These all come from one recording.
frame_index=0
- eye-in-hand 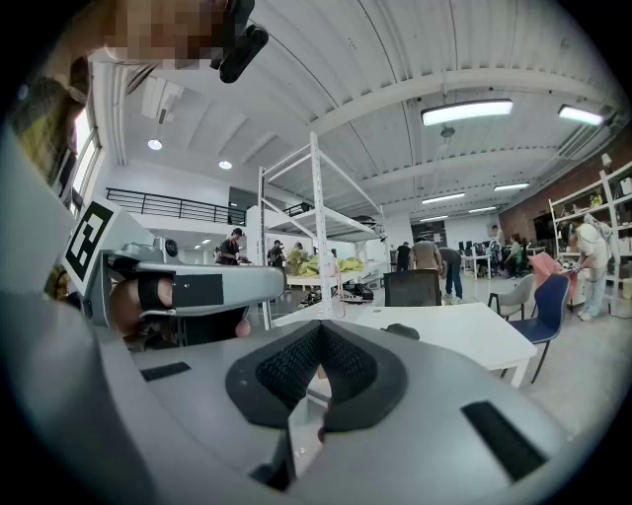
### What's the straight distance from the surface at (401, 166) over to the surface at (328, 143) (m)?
1.67

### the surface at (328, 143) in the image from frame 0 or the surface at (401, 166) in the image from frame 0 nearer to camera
surface at (328, 143) in the image from frame 0

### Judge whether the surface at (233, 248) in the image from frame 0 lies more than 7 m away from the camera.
no

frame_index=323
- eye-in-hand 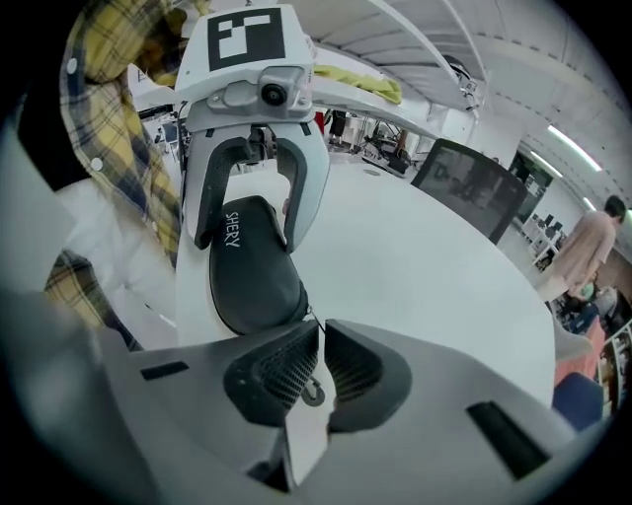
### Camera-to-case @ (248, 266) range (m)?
0.11

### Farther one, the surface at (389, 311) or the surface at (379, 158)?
surface at (379, 158)

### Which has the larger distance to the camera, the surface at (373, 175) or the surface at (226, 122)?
surface at (373, 175)

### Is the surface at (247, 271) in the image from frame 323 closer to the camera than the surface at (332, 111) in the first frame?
yes

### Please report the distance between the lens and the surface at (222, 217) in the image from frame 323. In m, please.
0.13

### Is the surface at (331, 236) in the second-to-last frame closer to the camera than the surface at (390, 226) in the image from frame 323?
no

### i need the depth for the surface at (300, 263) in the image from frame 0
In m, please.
1.34

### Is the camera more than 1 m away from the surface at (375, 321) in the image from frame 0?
no

